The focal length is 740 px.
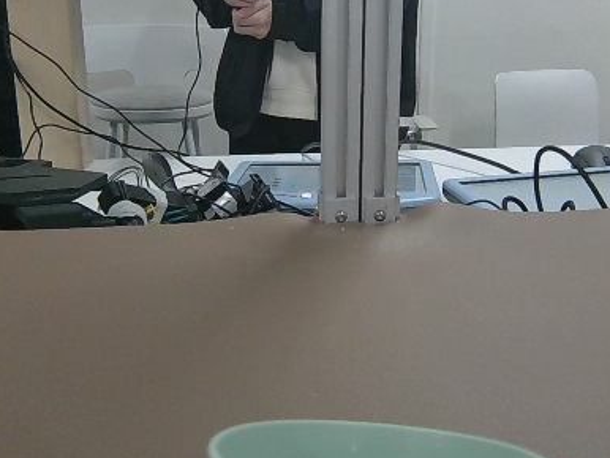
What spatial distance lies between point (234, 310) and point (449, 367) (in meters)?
0.14

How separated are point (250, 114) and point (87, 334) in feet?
3.44

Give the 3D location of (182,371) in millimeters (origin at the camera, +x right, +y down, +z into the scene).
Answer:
(-65, 76, 402)

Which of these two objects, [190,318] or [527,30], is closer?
[190,318]

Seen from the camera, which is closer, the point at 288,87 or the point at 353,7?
the point at 353,7

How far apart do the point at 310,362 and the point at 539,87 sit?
1902 millimetres

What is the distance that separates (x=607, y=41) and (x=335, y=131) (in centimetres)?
228.4

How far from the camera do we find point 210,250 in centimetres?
57.0

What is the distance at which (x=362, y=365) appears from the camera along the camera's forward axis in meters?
0.40

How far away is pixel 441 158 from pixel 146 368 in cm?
86.7

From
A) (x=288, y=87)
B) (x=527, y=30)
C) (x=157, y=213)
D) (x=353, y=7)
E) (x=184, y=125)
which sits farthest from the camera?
(x=527, y=30)

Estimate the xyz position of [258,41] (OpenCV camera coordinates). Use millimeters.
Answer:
(-92, -368, 1426)

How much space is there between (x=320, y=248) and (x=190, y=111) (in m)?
1.63

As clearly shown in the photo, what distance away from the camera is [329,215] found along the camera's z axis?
0.61 meters

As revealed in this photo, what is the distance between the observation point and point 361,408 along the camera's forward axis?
0.37 m

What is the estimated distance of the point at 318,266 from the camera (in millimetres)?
537

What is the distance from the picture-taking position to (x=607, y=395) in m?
0.37

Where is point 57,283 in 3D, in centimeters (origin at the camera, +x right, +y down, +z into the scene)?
(-17.0, 3.7, 51.6)

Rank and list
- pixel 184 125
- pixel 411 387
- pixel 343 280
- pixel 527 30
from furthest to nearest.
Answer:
pixel 527 30, pixel 184 125, pixel 343 280, pixel 411 387

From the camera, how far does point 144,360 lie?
1.356 ft

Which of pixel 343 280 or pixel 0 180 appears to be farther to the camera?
pixel 0 180

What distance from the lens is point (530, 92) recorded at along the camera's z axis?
6.936 ft

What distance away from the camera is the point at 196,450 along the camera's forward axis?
33.7cm
